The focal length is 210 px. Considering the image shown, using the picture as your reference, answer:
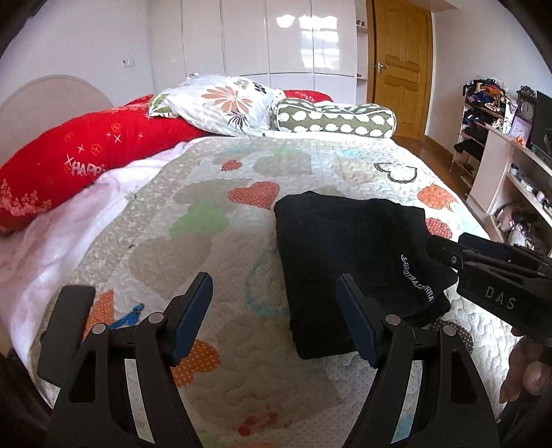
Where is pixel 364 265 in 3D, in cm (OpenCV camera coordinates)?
(8.8, 3.9, 19.1)

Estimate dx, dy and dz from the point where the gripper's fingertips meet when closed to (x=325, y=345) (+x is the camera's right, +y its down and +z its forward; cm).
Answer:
(3.9, 5.4, 0.6)

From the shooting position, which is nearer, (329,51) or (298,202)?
(298,202)

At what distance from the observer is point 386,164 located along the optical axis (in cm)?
42.5

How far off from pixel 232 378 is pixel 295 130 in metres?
0.646

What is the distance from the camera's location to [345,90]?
1.681 meters

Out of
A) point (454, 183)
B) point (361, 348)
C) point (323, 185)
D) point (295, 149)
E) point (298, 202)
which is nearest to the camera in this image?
point (361, 348)

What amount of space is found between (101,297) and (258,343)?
215 millimetres

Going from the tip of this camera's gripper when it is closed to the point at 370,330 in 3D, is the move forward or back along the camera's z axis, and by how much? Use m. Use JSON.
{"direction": "back", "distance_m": 0.063}

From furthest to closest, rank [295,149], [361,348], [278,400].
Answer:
[295,149] > [278,400] > [361,348]

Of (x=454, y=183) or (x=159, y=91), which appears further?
(x=159, y=91)

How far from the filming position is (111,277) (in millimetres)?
226

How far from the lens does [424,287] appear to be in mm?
157

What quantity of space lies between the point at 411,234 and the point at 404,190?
184mm

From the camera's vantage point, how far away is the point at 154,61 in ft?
4.857

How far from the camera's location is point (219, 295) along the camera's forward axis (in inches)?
8.35

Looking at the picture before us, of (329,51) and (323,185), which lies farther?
(329,51)

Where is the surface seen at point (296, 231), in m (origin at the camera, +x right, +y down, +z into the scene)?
(0.024, 0.006, 0.223)

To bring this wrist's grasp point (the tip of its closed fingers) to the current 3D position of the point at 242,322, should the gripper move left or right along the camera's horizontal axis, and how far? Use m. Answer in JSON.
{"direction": "left", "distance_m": 0.030}

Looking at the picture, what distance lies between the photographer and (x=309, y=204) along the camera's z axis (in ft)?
0.854

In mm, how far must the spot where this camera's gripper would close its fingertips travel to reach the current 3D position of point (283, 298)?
86

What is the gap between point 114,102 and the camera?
120.0 centimetres

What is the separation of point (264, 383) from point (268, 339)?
0.138 ft

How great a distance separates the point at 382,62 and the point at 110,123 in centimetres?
285.4

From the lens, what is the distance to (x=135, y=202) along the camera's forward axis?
0.365 meters

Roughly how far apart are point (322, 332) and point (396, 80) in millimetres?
3040

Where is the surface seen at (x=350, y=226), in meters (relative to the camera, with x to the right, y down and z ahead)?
(0.086, 0.002, 0.226)
